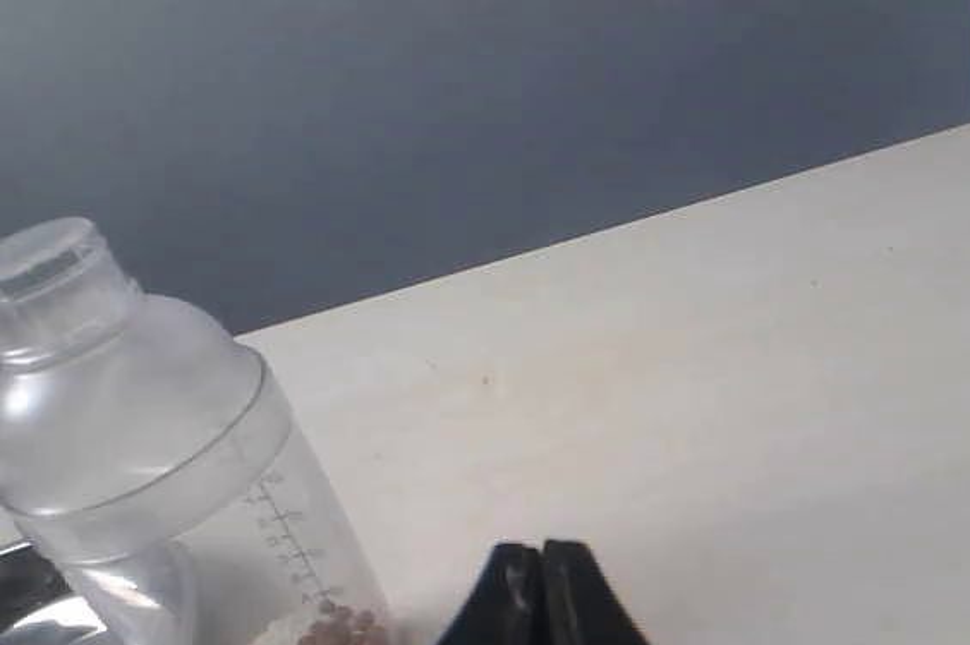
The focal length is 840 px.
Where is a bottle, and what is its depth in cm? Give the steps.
Pixel: (162, 476)
Edge pixels: (69, 584), (281, 393)
Span in pixels = √((281 - 69)² + (584 - 393)²) = 285 px
True span ≈ 8.3 cm
Distance = focal length · true span / span in pixels = 840 · 8.3 / 285 = 24.5 cm
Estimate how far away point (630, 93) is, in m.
0.870
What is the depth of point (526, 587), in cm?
10.1
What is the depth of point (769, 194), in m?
0.603
